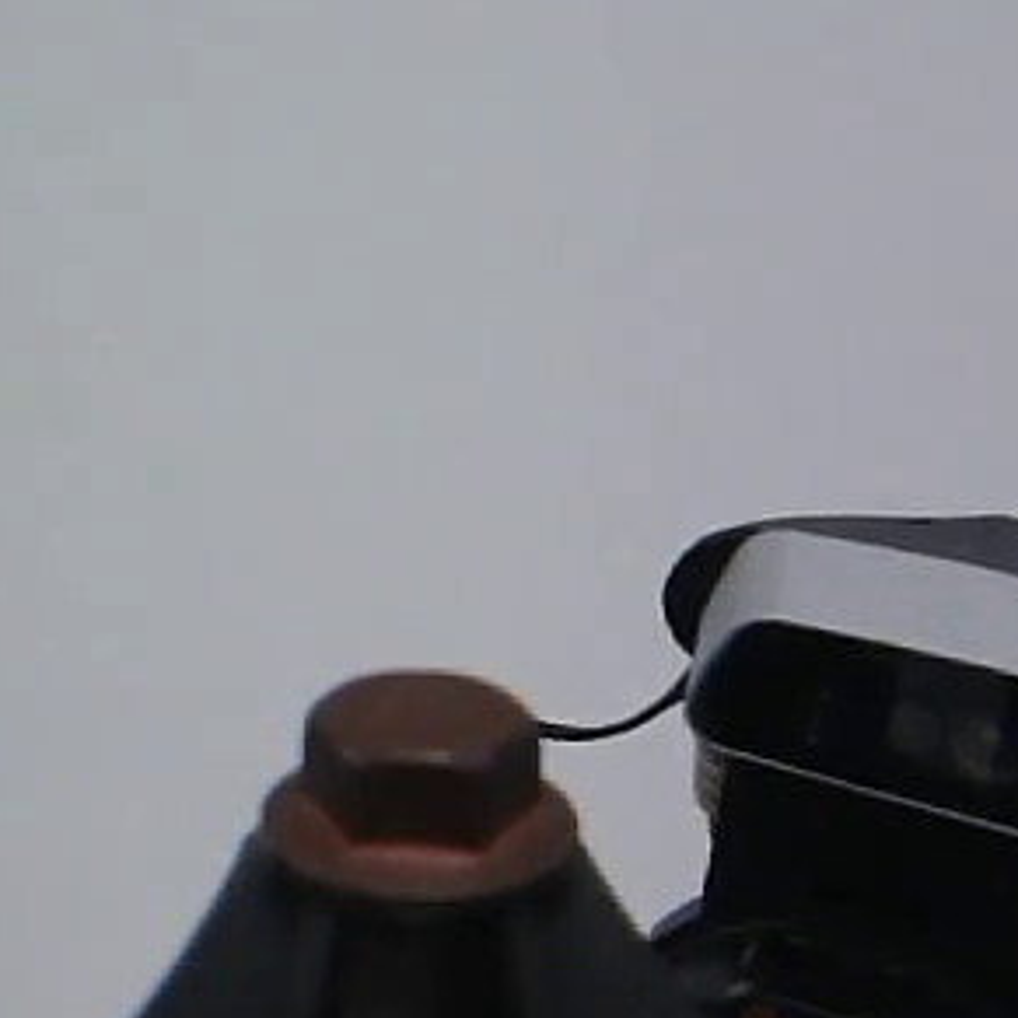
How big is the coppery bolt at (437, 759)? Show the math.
Actual size ≈ 1.5 cm
Endpoints: (307, 750), (538, 766)
Apparent size = √((538 − 307)² + (766 − 750)²) = 232 px
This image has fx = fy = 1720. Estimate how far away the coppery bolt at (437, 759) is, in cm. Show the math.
Depth = focal length × actual size ÷ apparent size = 1720 × 1.5 ÷ 232 = 11.1 cm
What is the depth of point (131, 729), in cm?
77.0
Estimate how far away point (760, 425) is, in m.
0.69
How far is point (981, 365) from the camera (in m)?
0.68
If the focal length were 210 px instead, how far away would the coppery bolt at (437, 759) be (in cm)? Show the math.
Depth = focal length × actual size ÷ apparent size = 210 × 1.5 ÷ 232 = 1.4 cm
